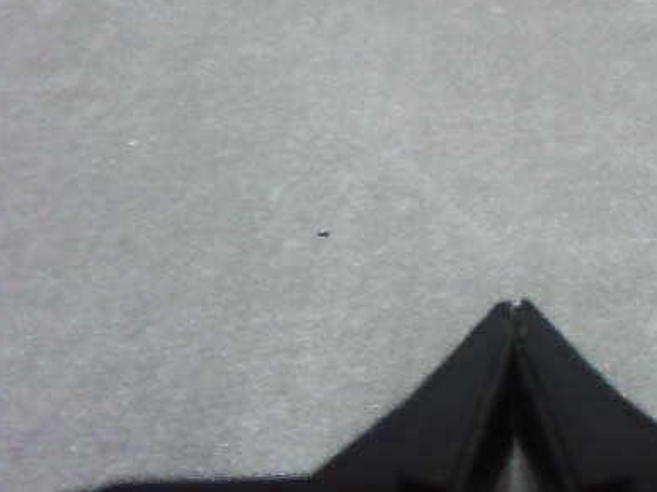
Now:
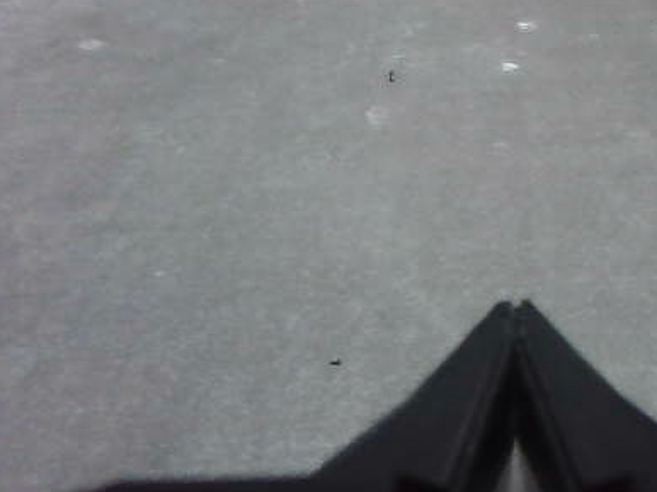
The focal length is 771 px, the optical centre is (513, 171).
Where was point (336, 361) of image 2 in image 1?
[323, 233]
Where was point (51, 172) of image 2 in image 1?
[15, 38]
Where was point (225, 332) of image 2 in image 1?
[205, 203]
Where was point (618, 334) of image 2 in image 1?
[622, 205]
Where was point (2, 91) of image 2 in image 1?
out of view
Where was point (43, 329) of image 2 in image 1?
[11, 199]
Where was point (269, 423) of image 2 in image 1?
[254, 294]
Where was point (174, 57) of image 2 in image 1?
out of view
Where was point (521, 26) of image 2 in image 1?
out of view
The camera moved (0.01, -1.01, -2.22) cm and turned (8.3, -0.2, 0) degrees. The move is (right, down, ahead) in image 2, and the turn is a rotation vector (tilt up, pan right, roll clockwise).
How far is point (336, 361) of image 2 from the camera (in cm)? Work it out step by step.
Match in image 1: (323, 233)
Lens distortion: small
Without the rotation = (323, 233) rotated by (-8.3, 0.2, 0) degrees = (322, 347)
Disparity in x = 322 − 336 = -14 px
Pixels from centre = 322 − 513 = -191 px
Depth = (focal length × move right − pixels from centre × move ahead) ÷ disparity = (771 × 0.01 − (-191) × (-2.22)) ÷ (-14) = (7.71 − 424.02) ÷ (-14) = -416.31 ÷ (-14) = 29.7 cm
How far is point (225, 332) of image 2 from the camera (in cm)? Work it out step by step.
Match in image 1: (205, 203)
Lens distortion: small
Without the rotation = (205, 203) rotated by (-8.3, 0.2, 0) degrees = (203, 316)
Disparity in x = 203 − 225 = -22 px
Pixels from centre = 203 − 513 = -310 px
Depth = (focal length × move right − pixels from centre × move ahead) ÷ disparity = (771 × 0.01 − (-310) × (-2.22)) ÷ (-22) = (7.71 − 688.2) ÷ (-22) = -680.49 ÷ (-22) = 30.9 cm
